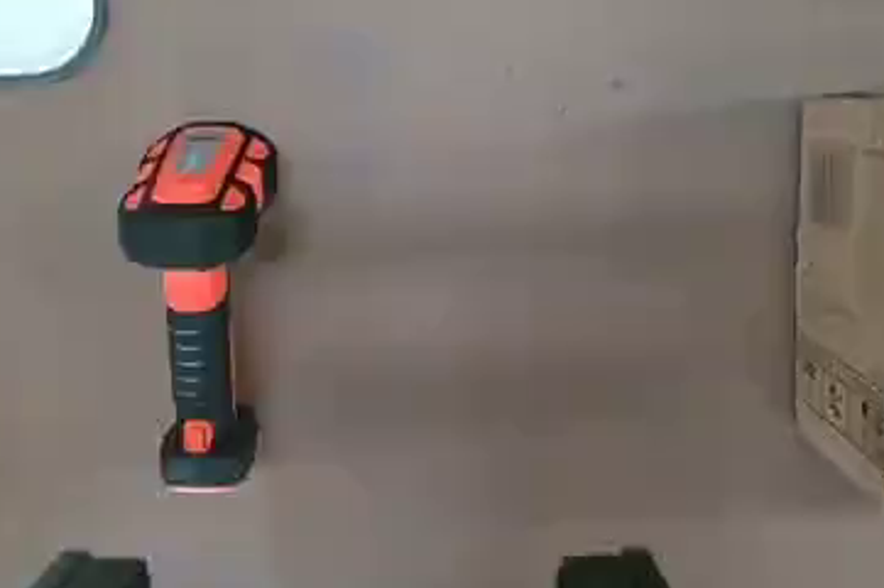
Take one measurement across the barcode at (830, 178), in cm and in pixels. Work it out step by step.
Physical size ≈ 4.4 cm
Opposite edges: (828, 226), (832, 143)
Size in pixels = √((832 - 828)² + (226 - 143)²) = 83 px
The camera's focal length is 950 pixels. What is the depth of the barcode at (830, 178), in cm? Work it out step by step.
Distance = focal length · physical size / size in pixels = 950 · 4.4 / 83 = 50.4 cm
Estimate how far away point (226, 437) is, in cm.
50.8
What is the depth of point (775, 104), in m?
0.537
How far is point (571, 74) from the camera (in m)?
0.535
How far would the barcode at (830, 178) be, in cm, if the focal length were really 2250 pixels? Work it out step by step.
Distance = focal length · physical size / size in pixels = 2250 · 4.4 / 83 = 119.3 cm
